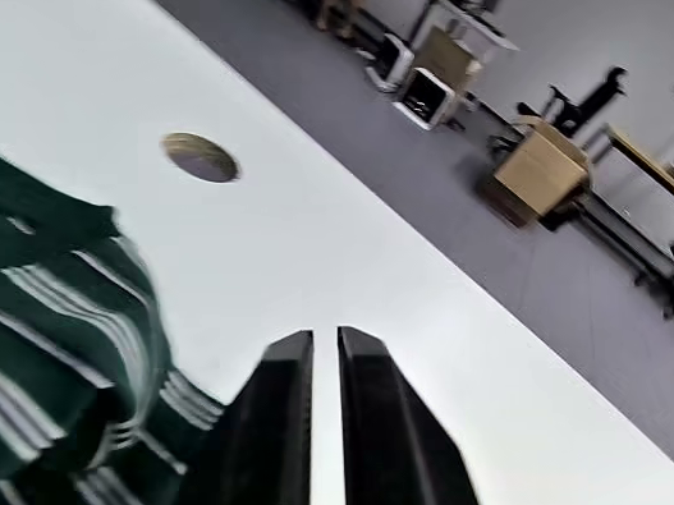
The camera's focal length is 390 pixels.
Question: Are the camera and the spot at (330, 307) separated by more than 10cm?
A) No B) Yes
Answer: B

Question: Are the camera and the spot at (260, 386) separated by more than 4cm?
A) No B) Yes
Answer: B

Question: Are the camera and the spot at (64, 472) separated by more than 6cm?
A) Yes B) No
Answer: A

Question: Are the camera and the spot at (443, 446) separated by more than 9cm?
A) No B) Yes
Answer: A

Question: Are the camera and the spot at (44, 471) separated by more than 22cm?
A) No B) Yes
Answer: A

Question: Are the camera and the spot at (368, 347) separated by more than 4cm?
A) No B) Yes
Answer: B

